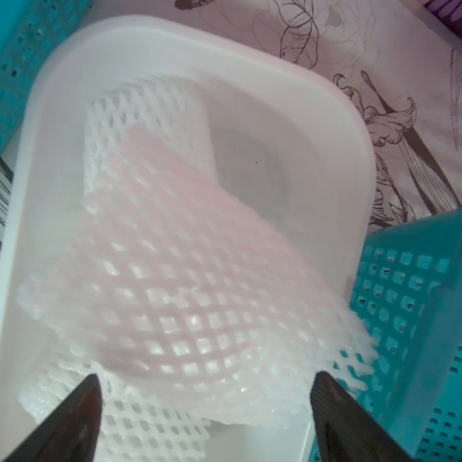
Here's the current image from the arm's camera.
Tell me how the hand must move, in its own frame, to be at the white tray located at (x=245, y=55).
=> 0.016 metres right, 0.101 metres up and 0.078 metres forward
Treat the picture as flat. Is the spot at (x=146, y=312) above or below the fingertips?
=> above
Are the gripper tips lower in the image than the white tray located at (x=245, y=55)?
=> yes
